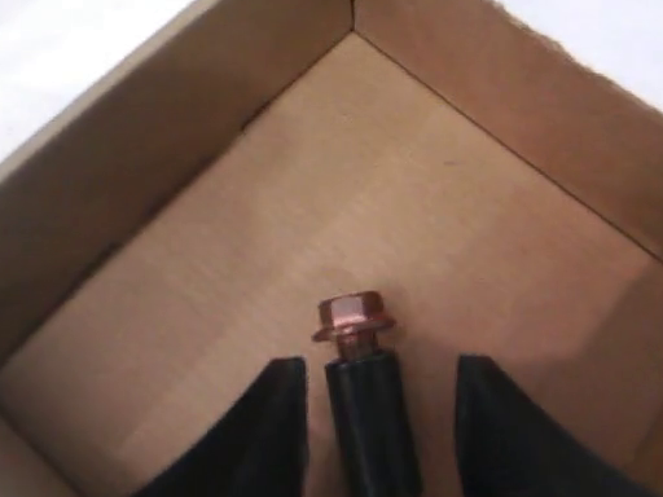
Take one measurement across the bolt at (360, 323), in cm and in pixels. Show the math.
Actual size ≈ 2.1 cm
Endpoints: (314, 334), (391, 317)
Apparent size = √((391 − 314)² + (334 − 317)²) = 79 px
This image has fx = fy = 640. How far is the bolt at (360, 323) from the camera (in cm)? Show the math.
Depth = focal length × actual size ÷ apparent size = 640 × 2.1 ÷ 79 = 17.0 cm
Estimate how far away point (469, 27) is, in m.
0.170
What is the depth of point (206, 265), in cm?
19.1
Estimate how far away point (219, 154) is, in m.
0.200
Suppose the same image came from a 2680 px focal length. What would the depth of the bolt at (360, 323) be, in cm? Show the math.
Depth = focal length × actual size ÷ apparent size = 2680 × 2.1 ÷ 79 = 71.2 cm
